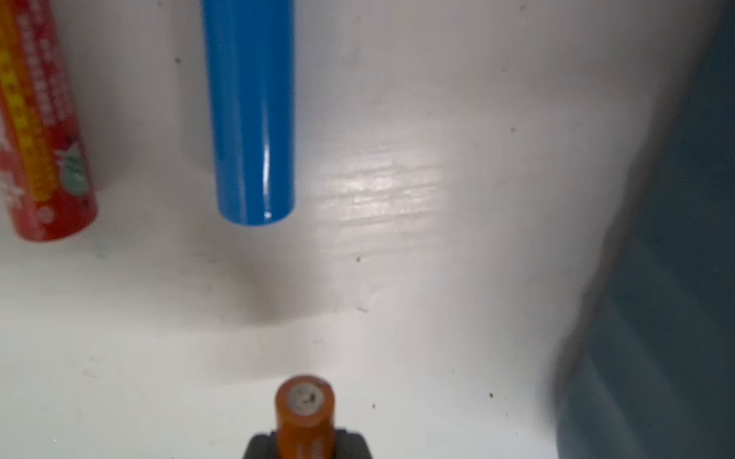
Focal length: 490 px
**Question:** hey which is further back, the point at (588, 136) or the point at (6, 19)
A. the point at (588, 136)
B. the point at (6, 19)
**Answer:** A.

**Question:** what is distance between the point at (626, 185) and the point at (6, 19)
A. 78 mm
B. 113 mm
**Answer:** B.

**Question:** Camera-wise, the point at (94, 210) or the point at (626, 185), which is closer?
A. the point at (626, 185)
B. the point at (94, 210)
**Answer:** B.

